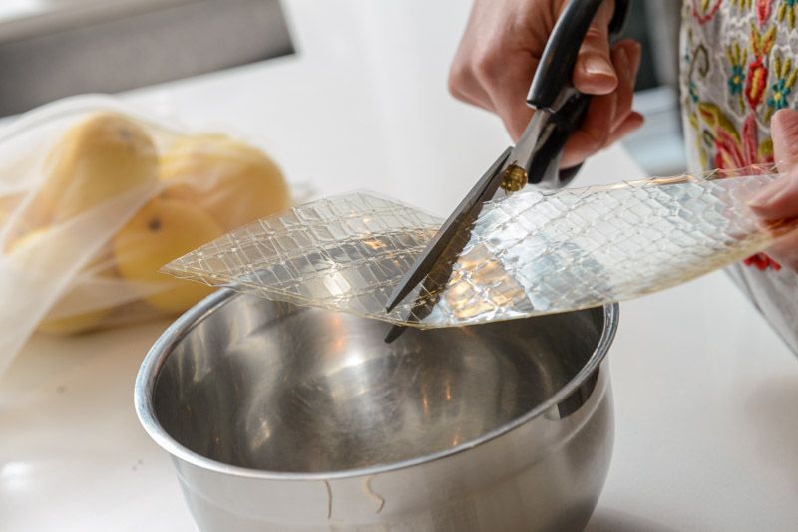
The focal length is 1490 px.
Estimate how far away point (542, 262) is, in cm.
59.6
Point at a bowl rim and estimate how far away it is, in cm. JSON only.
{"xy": [237, 471], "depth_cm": 55.3}
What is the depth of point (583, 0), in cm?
73.2
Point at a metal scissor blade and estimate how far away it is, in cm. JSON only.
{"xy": [450, 231], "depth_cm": 65.2}
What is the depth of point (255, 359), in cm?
70.8
